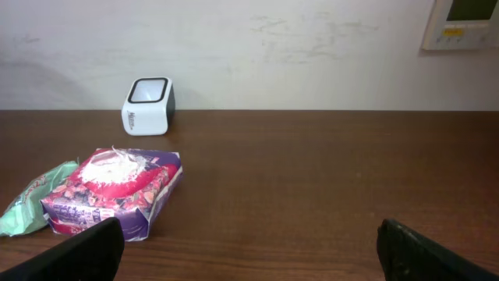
1. to reach the pale green packet do the jaws go right? Write 1 for yes and 0 for no.
0
2. How far does the hand need to go straight ahead to be even with the pale green packet (millimetres)? A rough figure will do. Reply in plain English.
The along-axis distance from the fingertips to the pale green packet works out to 146 millimeters.
